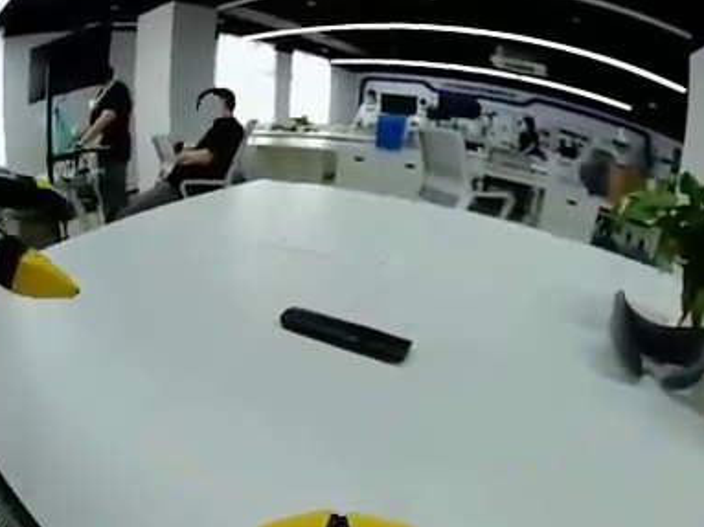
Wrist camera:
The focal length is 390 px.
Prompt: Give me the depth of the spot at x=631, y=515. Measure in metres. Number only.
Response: 0.20

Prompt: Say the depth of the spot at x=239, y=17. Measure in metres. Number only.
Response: 3.90

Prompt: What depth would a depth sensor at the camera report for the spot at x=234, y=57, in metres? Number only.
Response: 4.24

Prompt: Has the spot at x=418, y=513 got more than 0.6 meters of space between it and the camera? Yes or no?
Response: no

